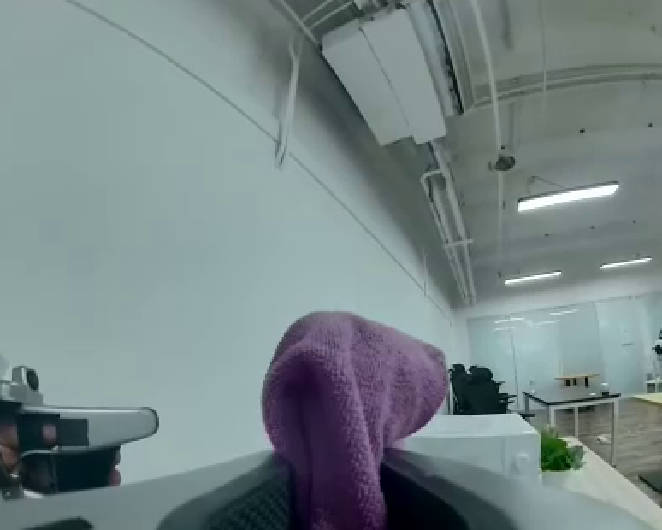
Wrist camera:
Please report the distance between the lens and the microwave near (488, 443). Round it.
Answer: around 47cm
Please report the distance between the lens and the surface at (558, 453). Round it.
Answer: around 45cm
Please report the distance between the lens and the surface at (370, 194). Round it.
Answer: around 209cm
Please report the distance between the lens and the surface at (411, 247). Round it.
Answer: around 291cm
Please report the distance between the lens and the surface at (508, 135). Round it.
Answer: around 242cm
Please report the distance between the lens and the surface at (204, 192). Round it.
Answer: around 69cm
